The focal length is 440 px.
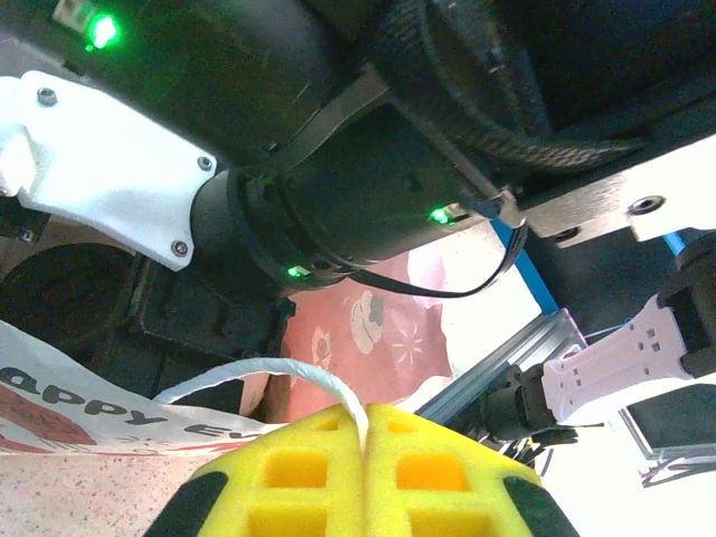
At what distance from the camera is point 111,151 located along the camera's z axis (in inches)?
5.79

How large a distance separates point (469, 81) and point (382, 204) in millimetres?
43

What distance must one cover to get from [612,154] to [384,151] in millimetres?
50

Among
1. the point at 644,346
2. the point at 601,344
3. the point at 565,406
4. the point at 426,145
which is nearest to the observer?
the point at 426,145

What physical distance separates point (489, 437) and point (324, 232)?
0.502 meters

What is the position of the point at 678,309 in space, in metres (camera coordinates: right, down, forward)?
(0.213, 0.028, 0.286)

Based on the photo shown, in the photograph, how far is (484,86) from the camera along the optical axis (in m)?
0.082

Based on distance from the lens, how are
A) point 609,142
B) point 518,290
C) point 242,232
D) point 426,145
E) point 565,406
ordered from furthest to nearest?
point 518,290 → point 565,406 → point 242,232 → point 426,145 → point 609,142

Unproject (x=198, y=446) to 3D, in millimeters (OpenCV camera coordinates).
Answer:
(-72, 81, 195)

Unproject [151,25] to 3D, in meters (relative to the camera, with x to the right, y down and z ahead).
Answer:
(-0.035, -0.041, 0.072)

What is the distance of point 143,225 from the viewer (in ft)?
0.483

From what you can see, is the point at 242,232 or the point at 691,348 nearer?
the point at 242,232

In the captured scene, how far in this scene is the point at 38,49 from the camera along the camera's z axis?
0.247 ft

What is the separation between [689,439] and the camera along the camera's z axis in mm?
683

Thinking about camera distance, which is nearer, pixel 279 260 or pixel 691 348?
pixel 279 260

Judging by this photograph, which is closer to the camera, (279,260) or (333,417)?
(333,417)

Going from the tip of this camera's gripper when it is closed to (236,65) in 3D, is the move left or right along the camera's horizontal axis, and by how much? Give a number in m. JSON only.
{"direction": "left", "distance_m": 0.023}

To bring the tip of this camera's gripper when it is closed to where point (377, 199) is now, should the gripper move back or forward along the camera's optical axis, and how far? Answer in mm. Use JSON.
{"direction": "forward", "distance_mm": 23}

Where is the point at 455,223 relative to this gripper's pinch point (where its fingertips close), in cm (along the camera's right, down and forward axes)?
(2.5, -4.6, 2.4)

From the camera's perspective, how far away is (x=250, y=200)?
14.1 centimetres

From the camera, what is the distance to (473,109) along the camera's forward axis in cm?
7.6

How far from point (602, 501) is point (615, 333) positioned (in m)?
0.438

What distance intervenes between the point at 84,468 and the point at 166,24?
0.367 m

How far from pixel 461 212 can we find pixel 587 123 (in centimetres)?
3.7

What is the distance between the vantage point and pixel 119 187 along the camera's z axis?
0.474 feet

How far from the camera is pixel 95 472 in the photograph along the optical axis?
33.1 cm

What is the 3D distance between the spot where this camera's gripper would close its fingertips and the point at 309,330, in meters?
0.227
